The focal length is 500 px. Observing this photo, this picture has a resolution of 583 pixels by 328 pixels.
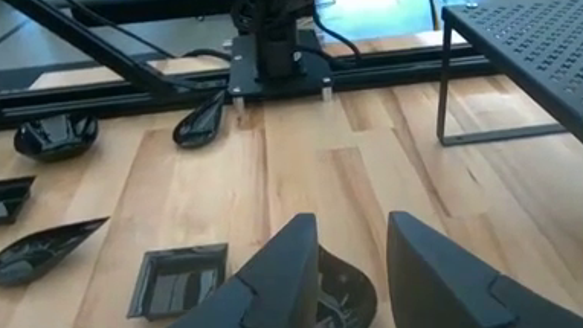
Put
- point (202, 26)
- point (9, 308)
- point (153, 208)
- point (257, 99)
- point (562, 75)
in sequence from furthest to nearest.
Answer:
1. point (202, 26)
2. point (257, 99)
3. point (153, 208)
4. point (9, 308)
5. point (562, 75)

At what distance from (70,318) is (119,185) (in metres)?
0.16

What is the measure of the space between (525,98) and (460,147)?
0.14 meters

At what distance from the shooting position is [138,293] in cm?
34.8

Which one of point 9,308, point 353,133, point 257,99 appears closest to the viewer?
point 9,308

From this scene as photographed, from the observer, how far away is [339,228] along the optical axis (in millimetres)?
400

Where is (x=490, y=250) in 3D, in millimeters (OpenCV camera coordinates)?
(147, 64, 362)

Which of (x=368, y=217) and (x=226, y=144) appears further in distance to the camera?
(x=226, y=144)

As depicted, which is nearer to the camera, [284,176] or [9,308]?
[9,308]

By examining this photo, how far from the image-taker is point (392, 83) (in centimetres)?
61.3

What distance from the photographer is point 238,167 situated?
491 millimetres

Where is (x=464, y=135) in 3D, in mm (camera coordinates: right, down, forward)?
(177, -30, 497)

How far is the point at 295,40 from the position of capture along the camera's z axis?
589 mm

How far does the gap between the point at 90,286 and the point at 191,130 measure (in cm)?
21.0

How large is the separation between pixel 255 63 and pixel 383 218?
323 mm

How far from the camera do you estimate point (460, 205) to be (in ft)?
1.34

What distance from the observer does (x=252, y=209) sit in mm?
432

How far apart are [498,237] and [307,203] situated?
15.6cm

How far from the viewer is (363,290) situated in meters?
0.31

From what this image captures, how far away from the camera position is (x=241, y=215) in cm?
42.5

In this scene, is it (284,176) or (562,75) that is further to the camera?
(284,176)

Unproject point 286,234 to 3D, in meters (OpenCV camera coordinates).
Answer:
(-0.001, 0.013, 0.093)

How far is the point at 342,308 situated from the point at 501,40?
0.22 m
